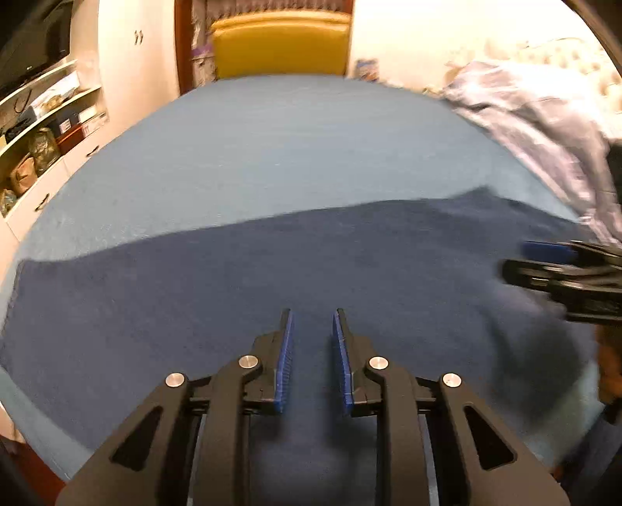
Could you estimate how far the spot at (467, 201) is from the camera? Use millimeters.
I'd say 248 mm.

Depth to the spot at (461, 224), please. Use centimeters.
Roughly 22.1 cm from the viewpoint.

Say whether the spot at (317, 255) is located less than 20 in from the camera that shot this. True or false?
True.

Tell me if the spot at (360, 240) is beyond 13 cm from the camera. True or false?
True.

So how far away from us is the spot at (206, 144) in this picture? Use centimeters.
34.5 cm, roughly.

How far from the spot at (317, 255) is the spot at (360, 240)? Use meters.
Estimated: 0.040 m.

